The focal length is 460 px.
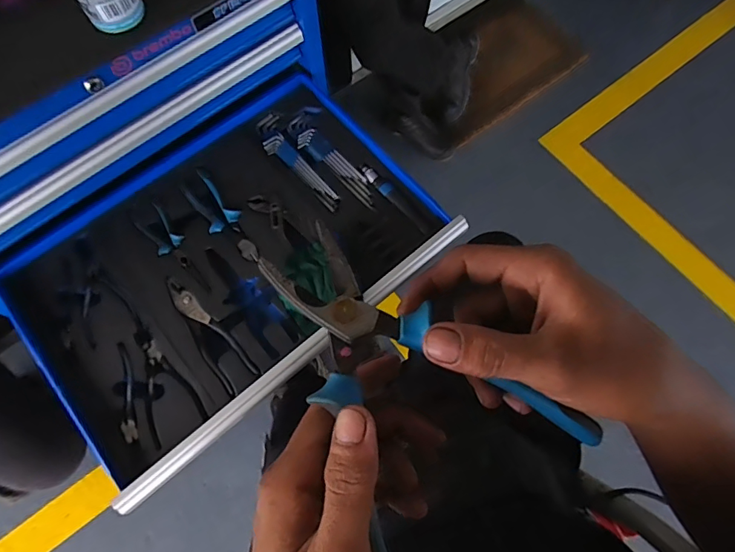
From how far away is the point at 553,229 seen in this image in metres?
1.705

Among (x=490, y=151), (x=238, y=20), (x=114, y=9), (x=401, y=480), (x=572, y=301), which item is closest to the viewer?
(x=572, y=301)

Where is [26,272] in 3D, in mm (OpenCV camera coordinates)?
(-507, -5, 695)

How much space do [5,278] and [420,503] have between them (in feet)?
2.309

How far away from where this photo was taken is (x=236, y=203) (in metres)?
0.751

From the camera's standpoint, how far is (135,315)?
0.692m

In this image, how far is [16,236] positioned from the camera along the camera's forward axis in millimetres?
705

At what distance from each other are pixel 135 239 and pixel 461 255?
637 mm

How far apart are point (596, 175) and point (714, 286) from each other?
1.659 ft

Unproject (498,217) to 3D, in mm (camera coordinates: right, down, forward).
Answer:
(483, -216, 1710)

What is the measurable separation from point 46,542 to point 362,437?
4.722ft

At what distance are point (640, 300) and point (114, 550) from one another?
1811mm

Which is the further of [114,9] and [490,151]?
[490,151]

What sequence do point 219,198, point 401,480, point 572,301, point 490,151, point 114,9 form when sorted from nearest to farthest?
point 572,301 → point 401,480 → point 114,9 → point 219,198 → point 490,151

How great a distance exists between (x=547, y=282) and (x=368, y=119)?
59.68 inches

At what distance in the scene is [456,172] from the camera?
1.635 metres

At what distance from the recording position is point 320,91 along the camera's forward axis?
33.26 inches

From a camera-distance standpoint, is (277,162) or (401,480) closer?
(401,480)

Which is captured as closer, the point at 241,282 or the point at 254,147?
the point at 241,282

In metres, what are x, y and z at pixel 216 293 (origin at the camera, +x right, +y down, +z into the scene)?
(-0.226, 0.027, 0.695)

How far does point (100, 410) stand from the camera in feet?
2.140

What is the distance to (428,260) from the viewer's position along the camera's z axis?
679 millimetres

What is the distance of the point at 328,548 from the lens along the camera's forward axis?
20.0cm
